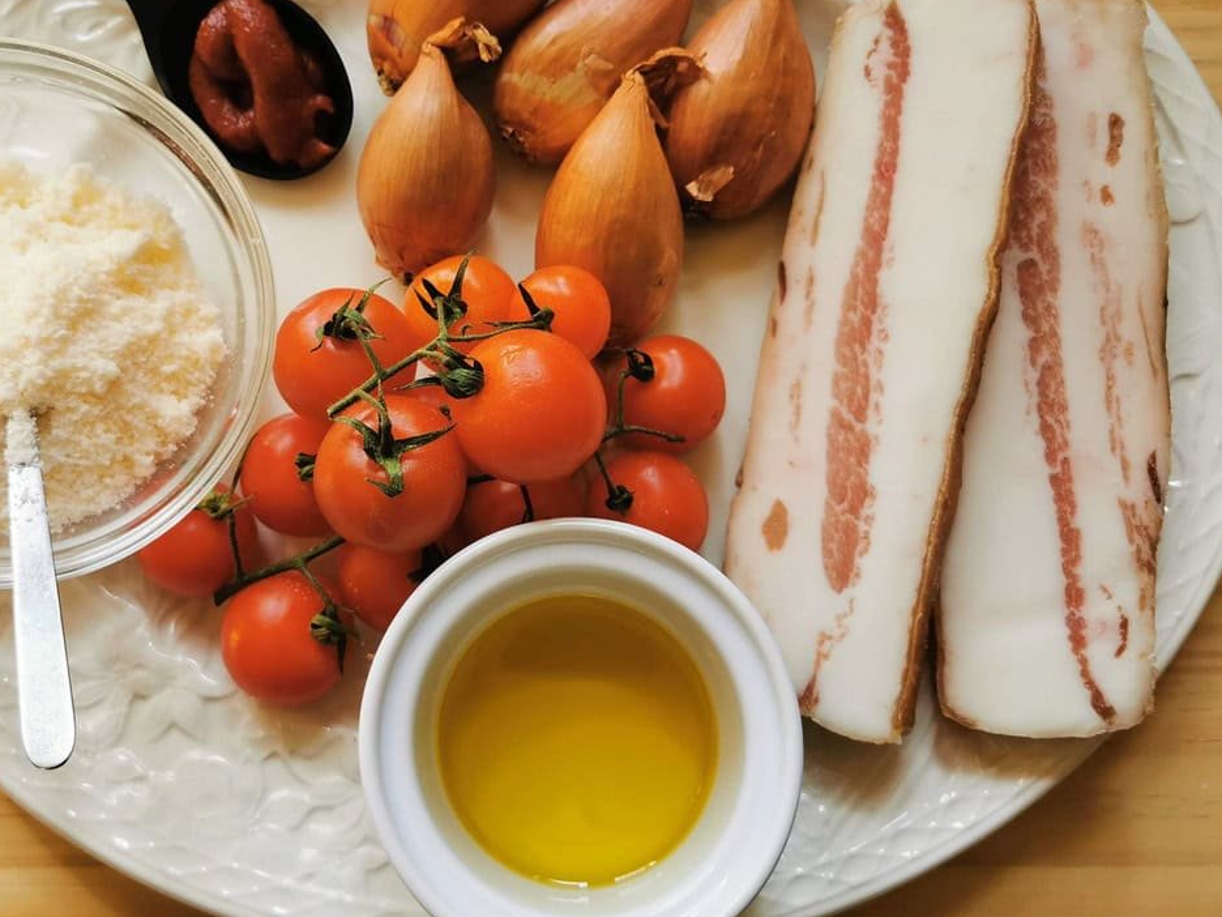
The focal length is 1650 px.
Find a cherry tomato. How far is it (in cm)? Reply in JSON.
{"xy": [370, 478], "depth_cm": 32.1}
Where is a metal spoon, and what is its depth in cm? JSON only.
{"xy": [35, 606], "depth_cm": 32.8}
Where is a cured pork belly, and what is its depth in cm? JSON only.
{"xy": [881, 337], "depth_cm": 35.6}
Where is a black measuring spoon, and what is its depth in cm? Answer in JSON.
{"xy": [184, 8], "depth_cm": 37.7}
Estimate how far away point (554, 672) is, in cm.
34.1
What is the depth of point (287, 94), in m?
0.368
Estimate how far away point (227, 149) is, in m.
0.374
